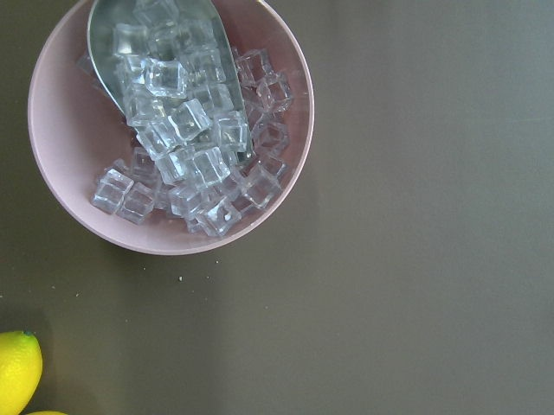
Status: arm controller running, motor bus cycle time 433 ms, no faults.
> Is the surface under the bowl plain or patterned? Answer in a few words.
Plain, with a few specks
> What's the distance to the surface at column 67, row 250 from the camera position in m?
The depth is 0.376 meters.
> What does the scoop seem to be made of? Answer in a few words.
Shiny metal
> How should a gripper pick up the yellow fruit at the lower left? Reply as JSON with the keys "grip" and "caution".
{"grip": "close gently around its sides", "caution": "avoid squeezing hard, as it could bruise or roll away"}
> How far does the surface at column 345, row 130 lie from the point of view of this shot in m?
Around 0.369 meters.
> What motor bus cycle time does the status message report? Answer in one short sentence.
The motor bus cycle time is 433 ms.
